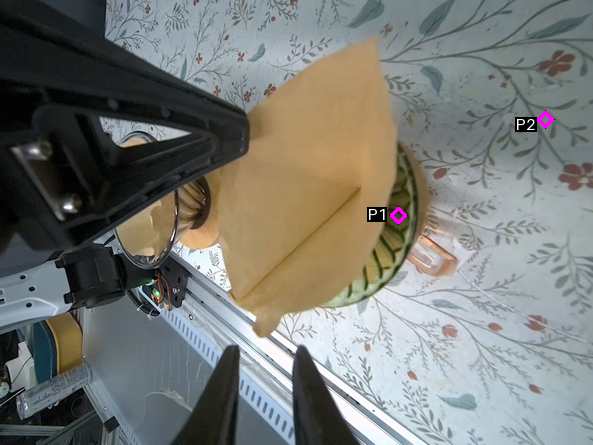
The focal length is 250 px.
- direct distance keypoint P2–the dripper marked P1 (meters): 0.18
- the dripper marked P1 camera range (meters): 0.11
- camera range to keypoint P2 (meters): 0.20
